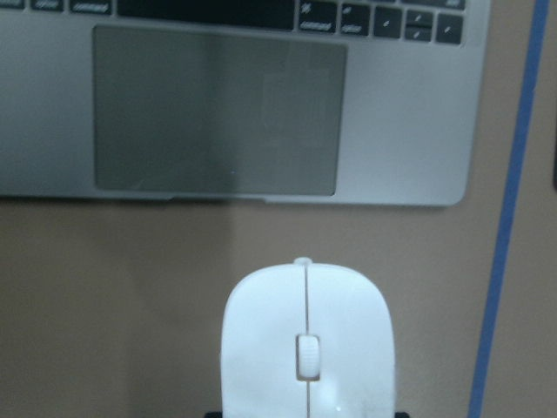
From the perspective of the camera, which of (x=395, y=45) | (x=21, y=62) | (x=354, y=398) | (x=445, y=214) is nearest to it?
(x=354, y=398)

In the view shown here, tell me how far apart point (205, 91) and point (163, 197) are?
6.5cm

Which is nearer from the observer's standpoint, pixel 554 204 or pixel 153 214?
pixel 153 214

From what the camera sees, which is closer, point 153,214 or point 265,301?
point 265,301

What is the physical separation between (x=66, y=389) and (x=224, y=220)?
0.472 feet

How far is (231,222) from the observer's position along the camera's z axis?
0.245 metres

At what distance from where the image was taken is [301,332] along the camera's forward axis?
13.6 cm

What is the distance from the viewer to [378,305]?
13.5cm

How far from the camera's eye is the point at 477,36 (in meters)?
0.241

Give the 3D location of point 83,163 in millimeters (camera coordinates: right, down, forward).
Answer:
(-108, -26, 223)

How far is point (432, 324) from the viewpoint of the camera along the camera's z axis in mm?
279

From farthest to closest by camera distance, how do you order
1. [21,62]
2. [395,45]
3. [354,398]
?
1. [395,45]
2. [21,62]
3. [354,398]

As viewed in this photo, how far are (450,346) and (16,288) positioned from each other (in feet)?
0.927

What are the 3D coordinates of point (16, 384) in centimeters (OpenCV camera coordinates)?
(-15.9, 10.6, 24.4)

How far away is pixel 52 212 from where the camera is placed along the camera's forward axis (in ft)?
0.754

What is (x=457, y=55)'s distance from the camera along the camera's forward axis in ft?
0.791

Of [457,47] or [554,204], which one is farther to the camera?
[554,204]

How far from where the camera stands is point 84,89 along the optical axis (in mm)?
217

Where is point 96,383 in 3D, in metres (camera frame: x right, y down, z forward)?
(-0.113, 0.107, 0.250)

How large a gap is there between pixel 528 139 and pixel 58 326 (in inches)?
12.55

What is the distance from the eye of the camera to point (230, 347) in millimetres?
137

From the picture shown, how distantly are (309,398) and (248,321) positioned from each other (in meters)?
0.032
